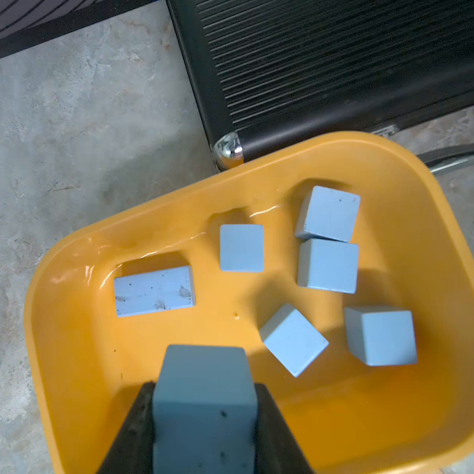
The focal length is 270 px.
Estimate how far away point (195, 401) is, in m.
0.076
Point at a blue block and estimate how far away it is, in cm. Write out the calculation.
Position in the image: (203, 395)
Endpoints: (153, 409), (257, 409)
Span in pixels = 257 - 153 = 104 px
Physical span ≈ 3.0 cm
Depth = focal length · physical span / span in pixels = 270 · 3.0 / 104 = 7.8 cm
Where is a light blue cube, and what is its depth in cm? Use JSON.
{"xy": [380, 326], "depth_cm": 16.5}
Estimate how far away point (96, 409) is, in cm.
19.2
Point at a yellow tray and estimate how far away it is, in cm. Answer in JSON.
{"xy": [403, 418], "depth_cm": 15.0}
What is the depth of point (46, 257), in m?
0.164
